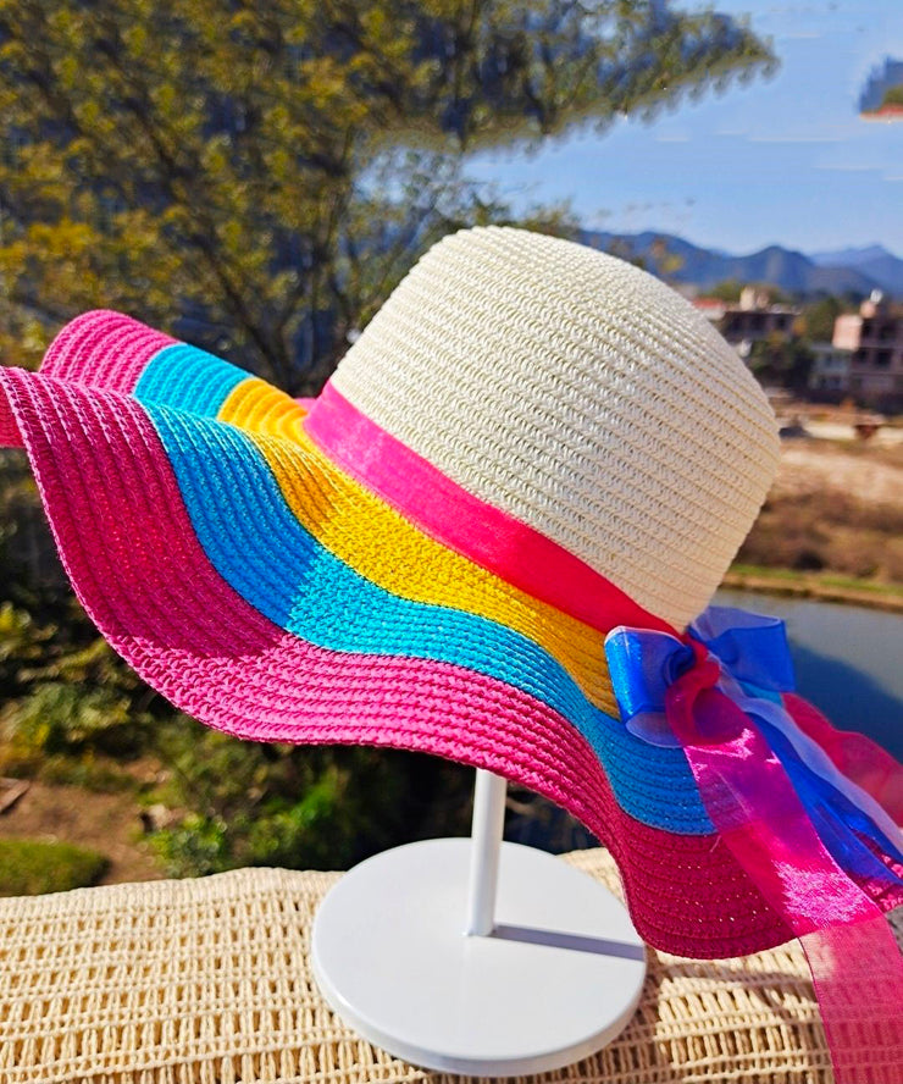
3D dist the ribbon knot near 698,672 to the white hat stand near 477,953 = 181 millimetres
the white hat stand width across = 134 millimetres
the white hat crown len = 164 millimetres
